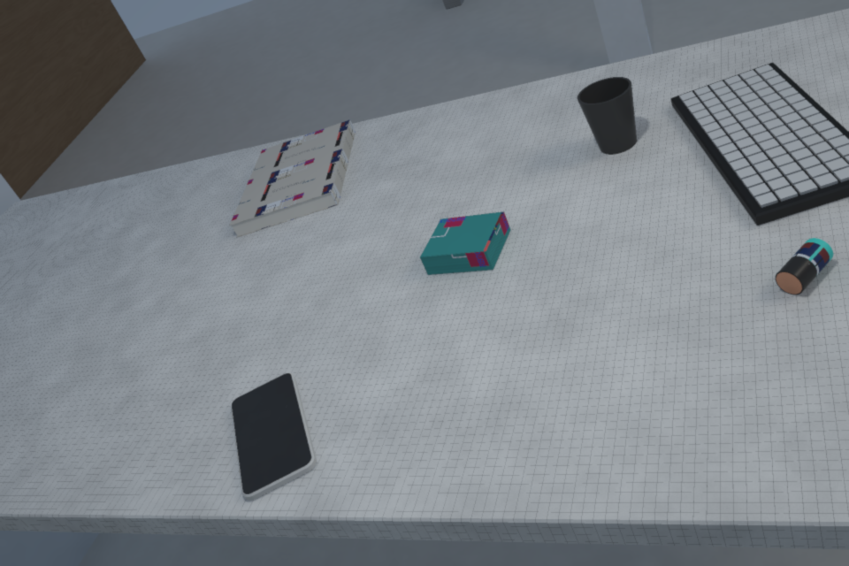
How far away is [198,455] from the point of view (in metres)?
0.840

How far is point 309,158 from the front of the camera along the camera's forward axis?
1.295m

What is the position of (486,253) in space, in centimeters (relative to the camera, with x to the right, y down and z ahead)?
(6.8, -3.3, 89.3)

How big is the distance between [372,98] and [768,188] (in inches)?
109.06

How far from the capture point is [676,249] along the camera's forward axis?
0.817 m

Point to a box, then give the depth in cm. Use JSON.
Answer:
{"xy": [466, 243], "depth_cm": 91.7}

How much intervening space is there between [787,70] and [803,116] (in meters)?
0.153

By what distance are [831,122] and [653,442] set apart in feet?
1.479

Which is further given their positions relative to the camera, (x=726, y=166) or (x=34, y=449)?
(x=34, y=449)

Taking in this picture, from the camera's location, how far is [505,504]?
2.120 feet

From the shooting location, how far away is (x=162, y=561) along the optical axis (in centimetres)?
172.7

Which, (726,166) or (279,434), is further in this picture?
(726,166)

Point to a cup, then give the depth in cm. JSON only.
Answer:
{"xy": [610, 114], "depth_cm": 96.7}

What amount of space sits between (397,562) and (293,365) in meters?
0.737

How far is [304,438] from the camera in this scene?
0.786 metres

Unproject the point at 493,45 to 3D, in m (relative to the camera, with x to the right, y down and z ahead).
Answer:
(0.291, -0.994, 3.408)

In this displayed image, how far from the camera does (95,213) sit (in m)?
1.529

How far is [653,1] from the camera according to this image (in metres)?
3.152

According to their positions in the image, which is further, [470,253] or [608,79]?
[608,79]
